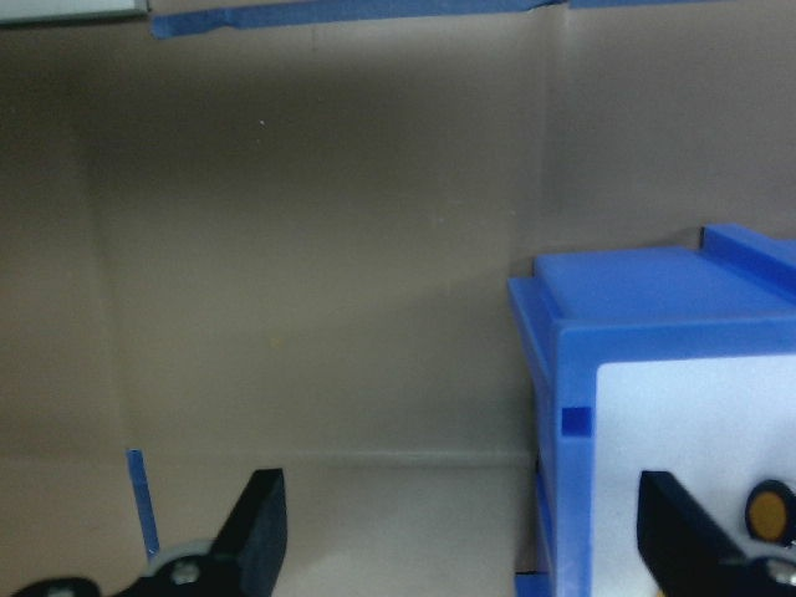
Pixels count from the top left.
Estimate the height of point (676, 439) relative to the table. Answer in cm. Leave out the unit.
2.0
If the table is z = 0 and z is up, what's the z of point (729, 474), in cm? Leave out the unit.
2.1
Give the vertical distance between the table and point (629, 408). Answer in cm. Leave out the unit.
1.9
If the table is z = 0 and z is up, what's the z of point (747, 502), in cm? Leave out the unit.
2.3
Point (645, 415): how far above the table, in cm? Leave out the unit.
1.9
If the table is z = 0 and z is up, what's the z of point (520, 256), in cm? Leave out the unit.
0.0
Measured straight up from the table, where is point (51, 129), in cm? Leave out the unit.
0.0
